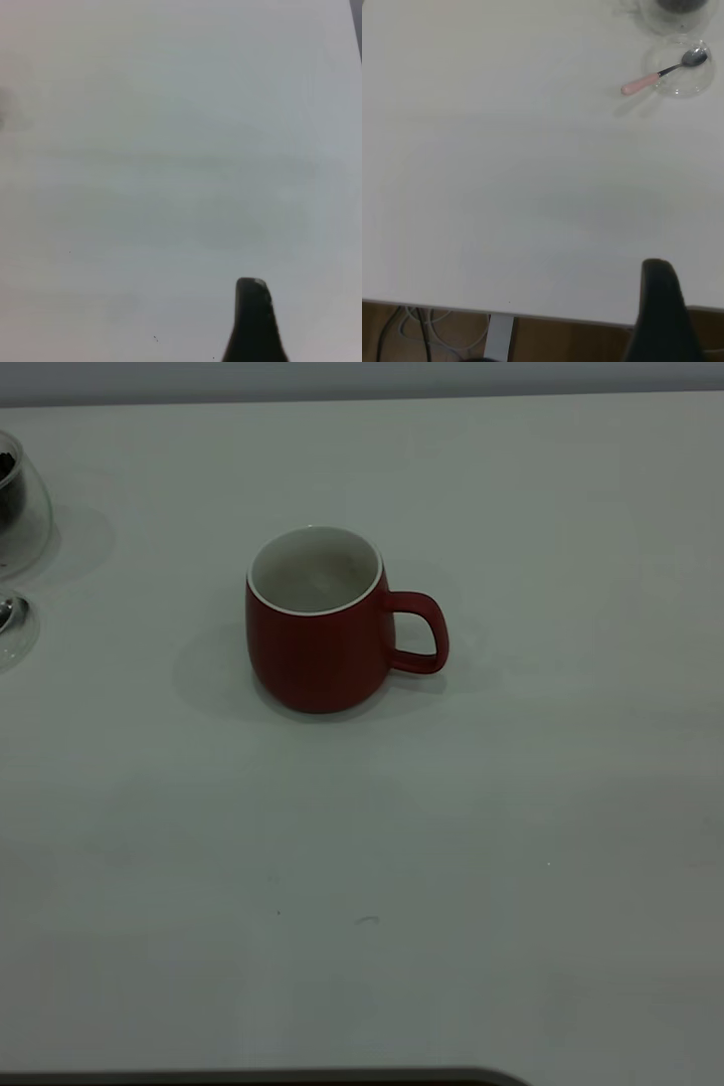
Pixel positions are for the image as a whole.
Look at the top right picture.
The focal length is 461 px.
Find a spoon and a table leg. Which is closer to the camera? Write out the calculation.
Spoon: pixel (661, 74), depth: about 57.8 cm
Table leg: pixel (499, 340), depth: about 145.9 cm
Depths: 57.8 < 145.9
Closer: spoon
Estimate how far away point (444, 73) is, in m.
0.585
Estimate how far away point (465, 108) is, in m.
0.562
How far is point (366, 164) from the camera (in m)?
0.531
